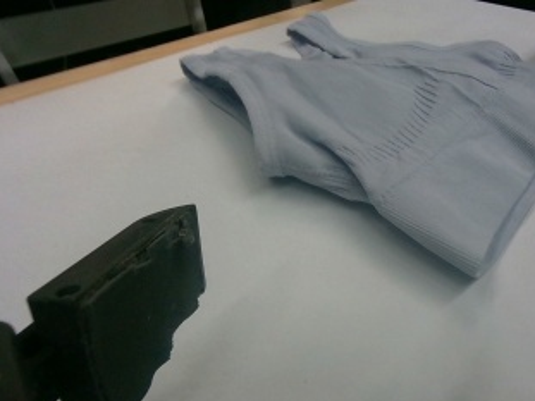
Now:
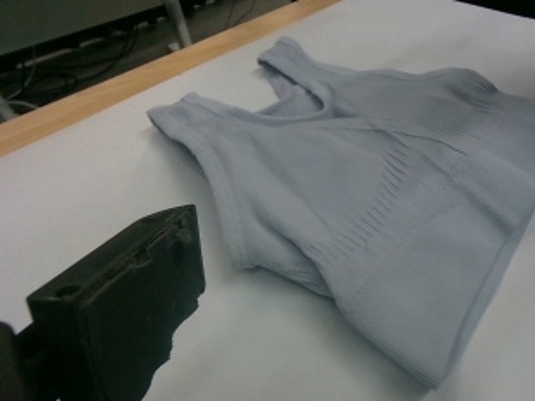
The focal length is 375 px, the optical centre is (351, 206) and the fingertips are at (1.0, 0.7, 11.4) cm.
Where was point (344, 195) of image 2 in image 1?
[375, 115]
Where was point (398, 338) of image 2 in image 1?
[434, 226]
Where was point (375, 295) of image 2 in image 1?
[410, 190]
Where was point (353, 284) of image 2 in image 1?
[387, 181]
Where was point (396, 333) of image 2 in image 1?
[432, 222]
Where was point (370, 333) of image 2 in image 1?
[406, 220]
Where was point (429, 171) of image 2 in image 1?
[459, 102]
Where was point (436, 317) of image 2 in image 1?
[472, 218]
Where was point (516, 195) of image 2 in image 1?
out of view
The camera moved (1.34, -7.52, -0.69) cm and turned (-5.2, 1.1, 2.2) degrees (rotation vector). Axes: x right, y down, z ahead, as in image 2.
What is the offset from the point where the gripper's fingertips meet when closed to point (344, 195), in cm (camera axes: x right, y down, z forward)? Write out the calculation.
Match in image 1: (375, 115)
Lens distortion: small
With the camera's turn undone = (375, 115) rotated by (5.2, -1.1, -2.2) degrees = (364, 77)
Shift in y = 77 - 195 = -118 px
Pixels from centre = 77 - 206 = -129 px
Depth = (focal length * move down - pixels from centre * move ahead) / shift = (375 * (-7.52) - (-129) * (-0.69)) / (-118) = (-2820 - 89.01) / (-118) = -2909.01 / (-118) = 24.7 cm
Right of the camera = (x - centre x) * depth / focal length = (344 - 351) * 24.7 / 375 = -0.5 cm
Down from the camera = (y - centre y) * depth / focal length = (195 - 206) * 24.7 / 375 = -0.7 cm
Offset = (right, down, depth) - fingertips = (-0.5, -0.7, 24.7) - (1.0, 0.7, 11.4) = (-1.5, -1.4, 13.3) cm
Would closing now pinch that exact spot? no
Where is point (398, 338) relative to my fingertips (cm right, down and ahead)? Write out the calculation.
Match in image 1: (434, 226)
Lens distortion: small
With the camera's turn undone = (434, 226) rotated by (5.2, -1.1, -2.2) degrees = (426, 189)
Shift in y = 189 - 338 = -149 px
Pixels from centre = 189 - 206 = -17 px
Depth = (focal length * move down - pixels from centre * move ahead) / shift = (375 * (-7.52) - (-17) * (-0.69)) / (-149) = (-2820 - 11.73) / (-149) = -2831.73 / (-149) = 19.0 cm
Right of the camera = (x - centre x) * depth / focal length = (398 - 351) * 19.0 / 375 = 2.4 cm
Down from the camera = (y - centre y) * depth / focal length = (338 - 206) * 19.0 / 375 = 6.7 cm
Offset = (right, down, depth) - fingertips = (2.4, 6.7, 19.0) - (1.0, 0.7, 11.4) = (1.4, 6.0, 7.6) cm
Would closing now pinch that exact spot? no
